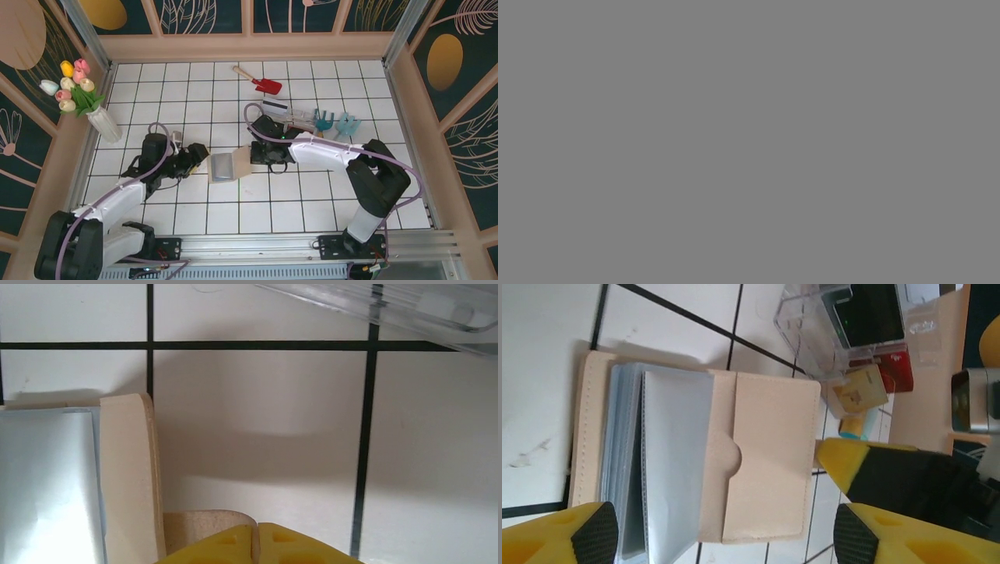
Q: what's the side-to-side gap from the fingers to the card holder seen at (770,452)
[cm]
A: 2.9 centimeters right.
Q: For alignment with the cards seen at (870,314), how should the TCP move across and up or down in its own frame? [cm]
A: 12.2 centimeters right, then 0.5 centimeters up.
